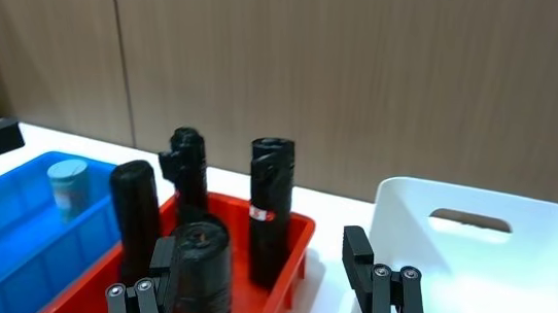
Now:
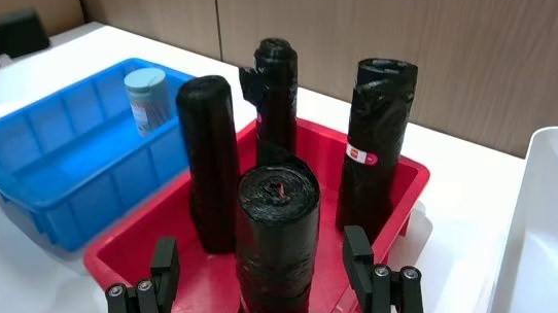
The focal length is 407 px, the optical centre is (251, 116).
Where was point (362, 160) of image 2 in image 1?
[263, 217]
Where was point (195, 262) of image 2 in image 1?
out of view
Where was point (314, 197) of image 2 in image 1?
[226, 239]
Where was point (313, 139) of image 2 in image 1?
[223, 208]
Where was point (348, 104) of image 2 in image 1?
[248, 176]
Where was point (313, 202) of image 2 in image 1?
[226, 243]
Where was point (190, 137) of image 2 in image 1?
[123, 212]
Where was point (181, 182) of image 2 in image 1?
[113, 255]
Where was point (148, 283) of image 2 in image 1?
on the gripper
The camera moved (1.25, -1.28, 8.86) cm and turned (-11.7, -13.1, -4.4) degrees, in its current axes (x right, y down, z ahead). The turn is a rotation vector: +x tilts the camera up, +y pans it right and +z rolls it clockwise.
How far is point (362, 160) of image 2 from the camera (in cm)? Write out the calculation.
In image 1: (263, 217)
Lens distortion: small
Without the rotation = (263, 217) rotated by (11.7, 13.1, 4.4) degrees = (352, 138)
Parallax in y = 138 - 160 = -22 px
Pixels from centre = 138 - 116 = 22 px
Depth = (focal length * move down - pixels from centre * move ahead) / parallax = (407 * (-1.28) - 22 * 8.86) / (-22) = (-520.96 - 194.92) / (-22) = -715.88 / (-22) = 32.5 cm
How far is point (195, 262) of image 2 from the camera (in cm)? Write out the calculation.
In image 1: out of view, so can't triangulate
Depth ≈ 36.0 cm
